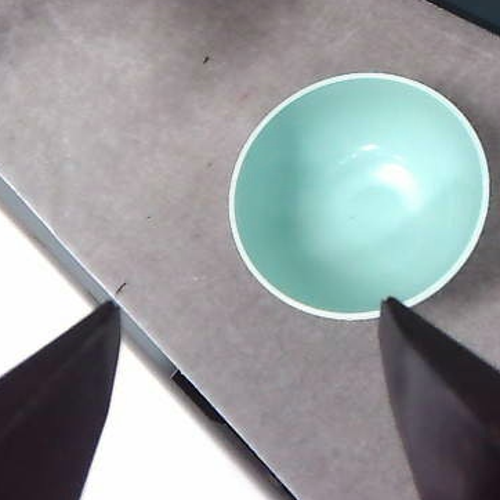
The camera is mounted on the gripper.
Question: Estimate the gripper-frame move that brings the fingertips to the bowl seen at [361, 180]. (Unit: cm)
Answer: right: 6.3 cm, down: 5.7 cm, forward: 21.5 cm

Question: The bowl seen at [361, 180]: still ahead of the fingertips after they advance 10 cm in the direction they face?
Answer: yes

